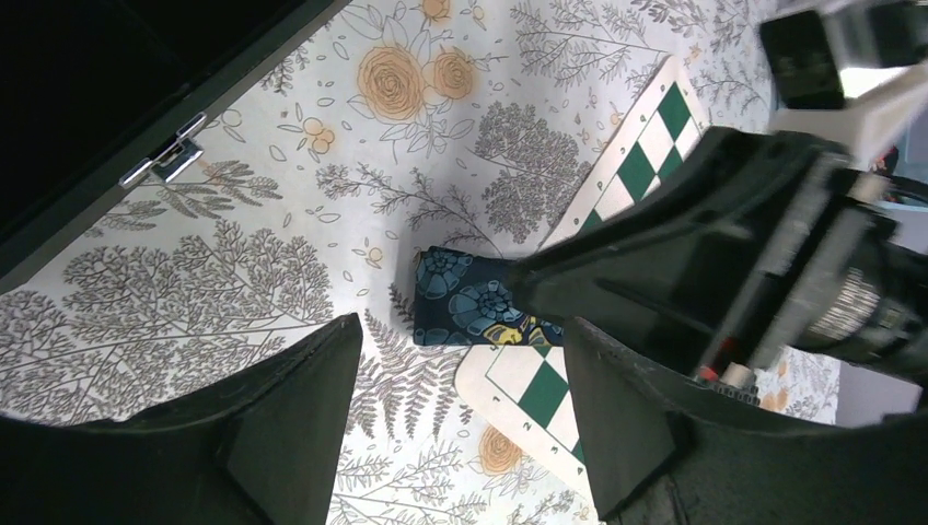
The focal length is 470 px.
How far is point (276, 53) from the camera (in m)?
0.16
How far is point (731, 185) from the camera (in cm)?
17.6
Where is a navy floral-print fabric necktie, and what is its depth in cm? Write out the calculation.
Location: (465, 314)
Edges: (487, 342), (488, 258)
Span in pixels = sqrt((488 - 487)^2 + (342 - 258)^2) = 84 px
Actual span: about 4.4 cm
Distance = focal length * actual span / span in pixels = 470 * 4.4 / 84 = 24.6 cm
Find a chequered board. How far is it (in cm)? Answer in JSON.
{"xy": [510, 382], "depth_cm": 31.6}
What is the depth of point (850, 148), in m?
0.17
